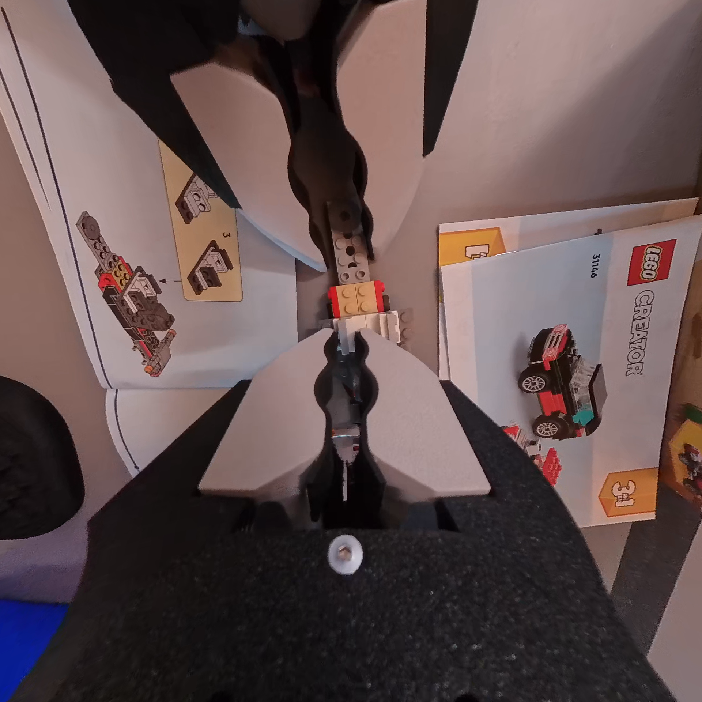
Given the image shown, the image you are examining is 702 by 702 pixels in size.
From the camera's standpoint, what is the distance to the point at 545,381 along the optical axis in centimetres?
17.7

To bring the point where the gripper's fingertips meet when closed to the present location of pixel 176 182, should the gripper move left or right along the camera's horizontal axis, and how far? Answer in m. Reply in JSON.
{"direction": "left", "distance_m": 0.086}

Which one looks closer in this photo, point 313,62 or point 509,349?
point 313,62

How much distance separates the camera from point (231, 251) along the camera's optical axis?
0.159 meters

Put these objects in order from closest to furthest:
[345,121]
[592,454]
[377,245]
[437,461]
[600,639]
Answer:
[600,639] < [437,461] < [345,121] < [377,245] < [592,454]

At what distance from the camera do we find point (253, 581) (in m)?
0.047

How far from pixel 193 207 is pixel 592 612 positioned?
0.198m

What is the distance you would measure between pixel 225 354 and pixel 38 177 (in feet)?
0.413

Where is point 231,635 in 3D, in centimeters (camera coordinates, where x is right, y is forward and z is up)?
(-1.7, 4.1, -4.0)

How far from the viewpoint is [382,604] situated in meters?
0.045

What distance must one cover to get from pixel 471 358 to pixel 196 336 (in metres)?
0.164

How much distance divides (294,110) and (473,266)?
10.7 cm

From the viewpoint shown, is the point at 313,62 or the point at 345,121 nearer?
the point at 345,121

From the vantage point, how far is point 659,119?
0.445 ft

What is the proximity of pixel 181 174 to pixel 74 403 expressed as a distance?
16.1 centimetres

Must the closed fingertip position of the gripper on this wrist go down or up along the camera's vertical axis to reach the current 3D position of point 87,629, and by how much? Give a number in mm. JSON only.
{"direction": "down", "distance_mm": 50}

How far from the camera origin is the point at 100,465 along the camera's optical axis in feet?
0.678

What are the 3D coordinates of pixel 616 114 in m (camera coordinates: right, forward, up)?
(0.122, 0.135, 0.109)

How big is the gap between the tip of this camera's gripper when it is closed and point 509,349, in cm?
9.8

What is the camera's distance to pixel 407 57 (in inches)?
3.26

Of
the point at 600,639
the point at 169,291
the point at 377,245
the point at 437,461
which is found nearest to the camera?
the point at 600,639

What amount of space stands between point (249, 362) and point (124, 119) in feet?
0.433

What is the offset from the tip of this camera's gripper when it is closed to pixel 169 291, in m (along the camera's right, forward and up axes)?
(-0.101, 0.022, 0.025)

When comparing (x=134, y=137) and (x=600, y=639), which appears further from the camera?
(x=134, y=137)

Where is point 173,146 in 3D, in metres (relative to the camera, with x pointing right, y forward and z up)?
(-0.055, 0.091, 0.063)

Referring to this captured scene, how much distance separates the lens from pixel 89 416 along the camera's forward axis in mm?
194

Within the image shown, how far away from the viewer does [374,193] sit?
116mm
